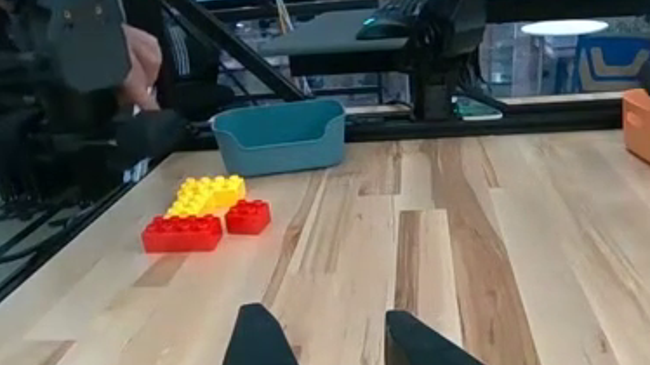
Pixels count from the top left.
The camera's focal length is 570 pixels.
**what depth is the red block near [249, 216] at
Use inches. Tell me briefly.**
It's about 20.4 inches away.

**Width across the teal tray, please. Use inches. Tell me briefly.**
Just about 5.6 inches.

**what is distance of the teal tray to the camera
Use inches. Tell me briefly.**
Roughly 28.4 inches.

